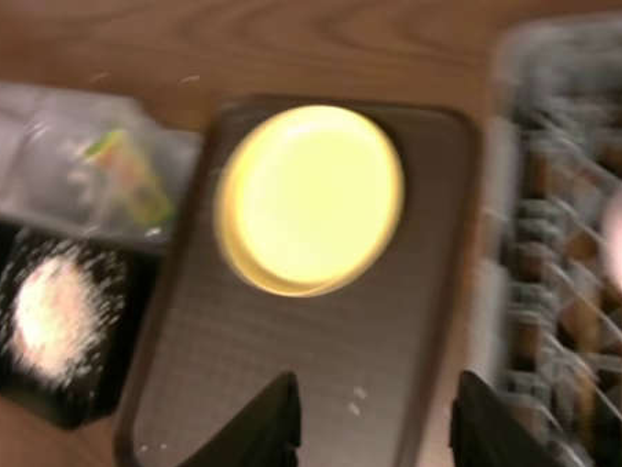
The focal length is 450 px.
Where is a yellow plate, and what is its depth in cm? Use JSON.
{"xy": [310, 188], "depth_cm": 43.9}
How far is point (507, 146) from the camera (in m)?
0.311
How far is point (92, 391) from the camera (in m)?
0.444
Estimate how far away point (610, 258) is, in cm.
28.1
